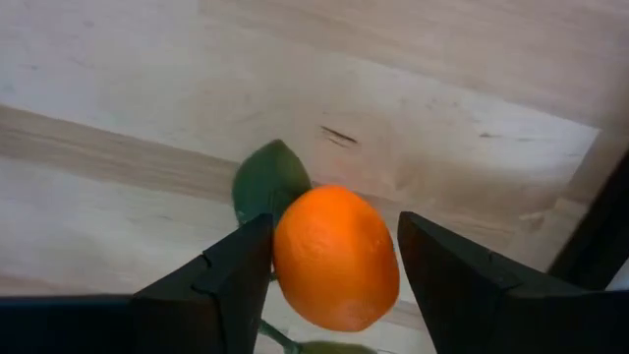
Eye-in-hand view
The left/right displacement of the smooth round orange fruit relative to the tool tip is 0.4 cm left.
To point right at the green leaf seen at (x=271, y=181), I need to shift 2.5 cm left and 1.4 cm up.
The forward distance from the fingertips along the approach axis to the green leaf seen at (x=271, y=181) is 0.9 cm.
